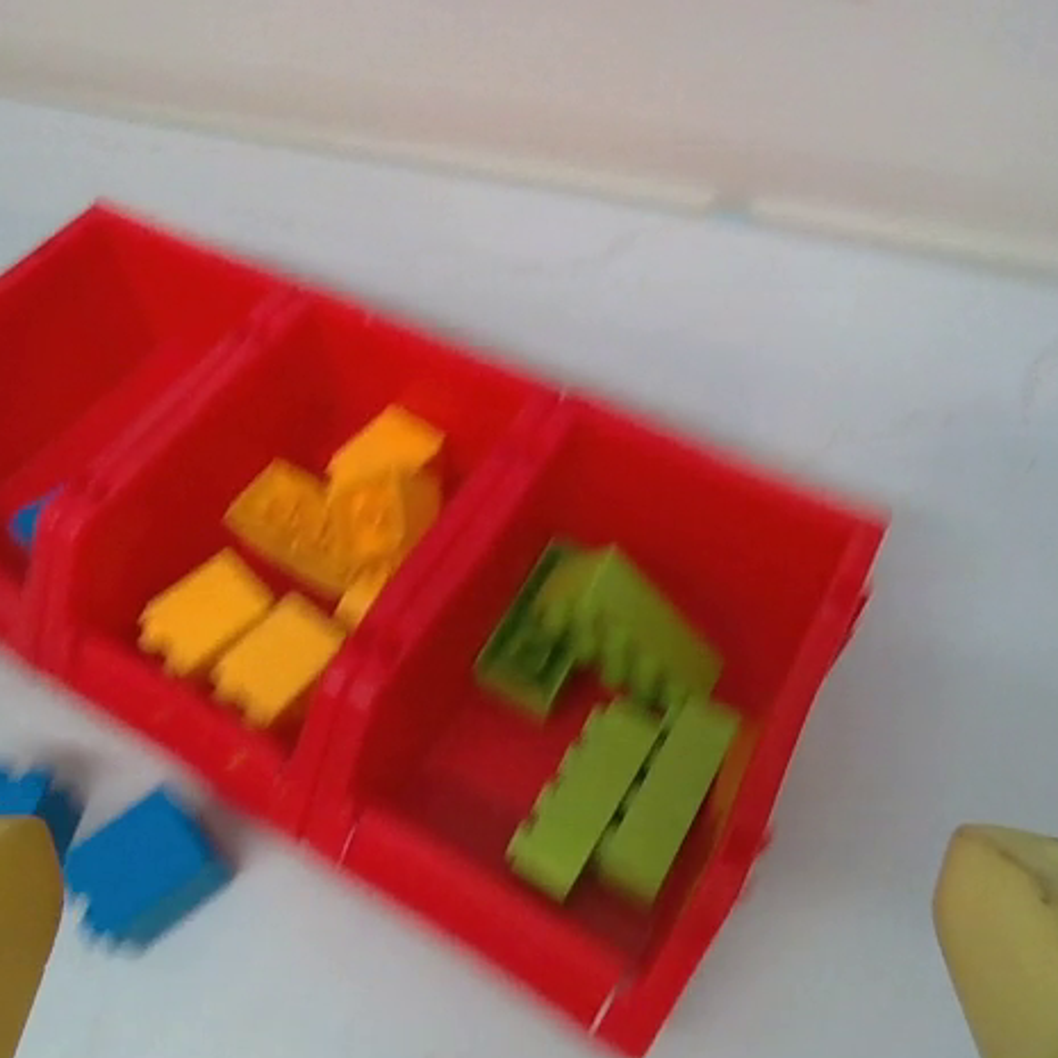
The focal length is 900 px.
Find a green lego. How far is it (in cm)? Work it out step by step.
Position in the image: (549, 852)
Endpoints: (529, 882), (640, 707)
Size in pixels = √((640 − 529)² + (882 − 707)²) = 207 px
Real size ≈ 6.8 cm
Distance = focal length × real size ÷ size in pixels = 900 × 6.8 ÷ 207 = 29.6 cm
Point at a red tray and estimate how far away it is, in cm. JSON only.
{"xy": [135, 369], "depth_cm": 44.8}
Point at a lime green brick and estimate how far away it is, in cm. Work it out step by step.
Position in the image: (620, 624)
Endpoints: (558, 565), (689, 697)
Size in pixels = √((689 − 558)² + (697 − 565)²) = 186 px
Real size ≈ 6.4 cm
Distance = focal length × real size ÷ size in pixels = 900 × 6.4 ÷ 186 = 31.0 cm
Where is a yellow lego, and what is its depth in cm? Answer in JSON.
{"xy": [196, 620], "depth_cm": 32.9}
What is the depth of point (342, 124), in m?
0.560
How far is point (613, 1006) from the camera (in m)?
0.244
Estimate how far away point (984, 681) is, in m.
0.342
